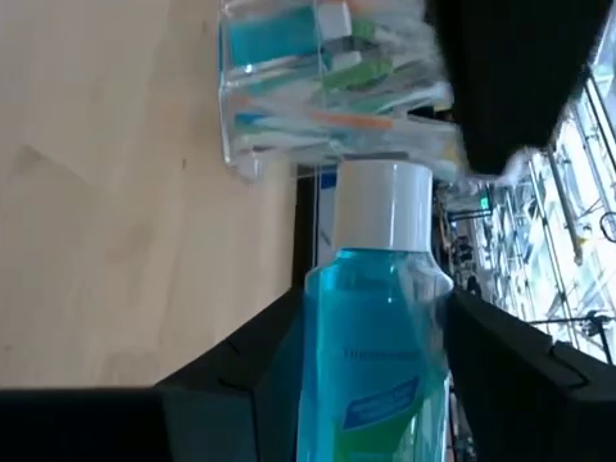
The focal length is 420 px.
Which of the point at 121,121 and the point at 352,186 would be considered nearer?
the point at 352,186

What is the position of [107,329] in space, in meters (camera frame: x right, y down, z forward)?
(-0.087, 0.043, 0.186)

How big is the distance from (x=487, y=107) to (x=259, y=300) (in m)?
0.266

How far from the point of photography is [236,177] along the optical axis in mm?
315

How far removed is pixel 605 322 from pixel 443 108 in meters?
4.386

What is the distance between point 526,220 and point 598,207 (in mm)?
808

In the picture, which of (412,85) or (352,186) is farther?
(412,85)

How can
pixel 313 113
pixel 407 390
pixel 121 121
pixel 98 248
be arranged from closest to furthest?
1. pixel 407 390
2. pixel 98 248
3. pixel 121 121
4. pixel 313 113

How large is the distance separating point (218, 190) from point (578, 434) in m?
0.261

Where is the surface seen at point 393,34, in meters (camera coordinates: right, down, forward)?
(0.063, -0.144, 0.301)

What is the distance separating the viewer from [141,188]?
0.218 meters

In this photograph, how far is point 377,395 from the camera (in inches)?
3.52

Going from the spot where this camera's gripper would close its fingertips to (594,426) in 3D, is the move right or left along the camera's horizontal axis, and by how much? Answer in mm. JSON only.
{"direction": "right", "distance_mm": 19}

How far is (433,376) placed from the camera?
9.1 centimetres

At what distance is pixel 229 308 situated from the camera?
11.08 inches

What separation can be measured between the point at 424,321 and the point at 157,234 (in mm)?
171

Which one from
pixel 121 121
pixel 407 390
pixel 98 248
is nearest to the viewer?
pixel 407 390

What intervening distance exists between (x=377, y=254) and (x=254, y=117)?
223 millimetres

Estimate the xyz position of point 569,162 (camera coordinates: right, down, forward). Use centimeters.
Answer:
(275.6, -72.6, 420.5)

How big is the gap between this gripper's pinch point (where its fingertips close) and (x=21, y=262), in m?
0.129

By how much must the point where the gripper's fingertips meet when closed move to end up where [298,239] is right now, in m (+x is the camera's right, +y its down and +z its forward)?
(-0.026, -0.011, 0.300)

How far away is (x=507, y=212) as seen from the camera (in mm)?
4661

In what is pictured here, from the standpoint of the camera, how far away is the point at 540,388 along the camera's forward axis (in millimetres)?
61

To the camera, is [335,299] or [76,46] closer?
[335,299]

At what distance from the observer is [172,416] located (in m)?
0.037

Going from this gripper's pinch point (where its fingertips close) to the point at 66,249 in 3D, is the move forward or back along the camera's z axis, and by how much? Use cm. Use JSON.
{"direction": "forward", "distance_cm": 6.4}

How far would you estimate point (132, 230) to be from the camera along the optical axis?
209 millimetres
